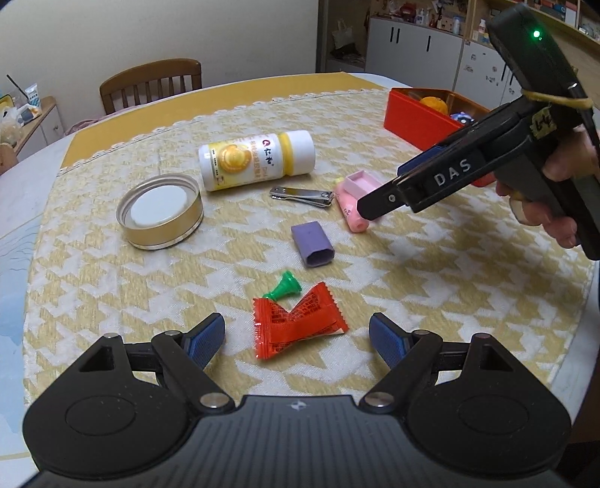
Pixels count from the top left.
How far away does the point at <510, 368> sit from the point where this was shot? Give it in centimetres. Leave out the unit.
6.3
how far the point at <309, 428> from the point at <166, 279>
Give it in centimetres. Leave out the unit.
17.1
how far is it the point at <80, 264> to the point at <510, 368>
Give it in centimetres. Leave out the unit.
29.1
How far is the point at <253, 341> from me, looking through this camera? Give it in centimetres. Leave out the unit.
16.2
how far is it the point at <253, 341> to the point at <246, 222>
Give it in centimetres. Leave out the unit.
10.7
